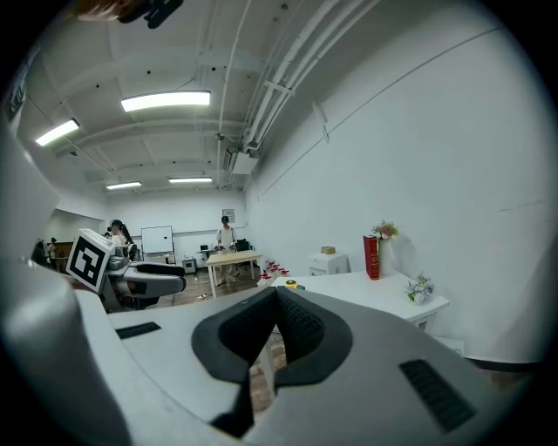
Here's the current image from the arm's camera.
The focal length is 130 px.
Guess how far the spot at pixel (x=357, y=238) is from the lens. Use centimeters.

Around 113.0 cm

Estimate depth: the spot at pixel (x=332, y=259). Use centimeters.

Around 113.6 cm

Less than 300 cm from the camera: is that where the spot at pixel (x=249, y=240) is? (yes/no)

No

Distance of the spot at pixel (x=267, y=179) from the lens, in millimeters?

Around 3004 mm

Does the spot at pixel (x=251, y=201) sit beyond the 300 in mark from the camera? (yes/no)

No

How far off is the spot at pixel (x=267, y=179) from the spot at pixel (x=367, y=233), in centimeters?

Around 246.8 cm

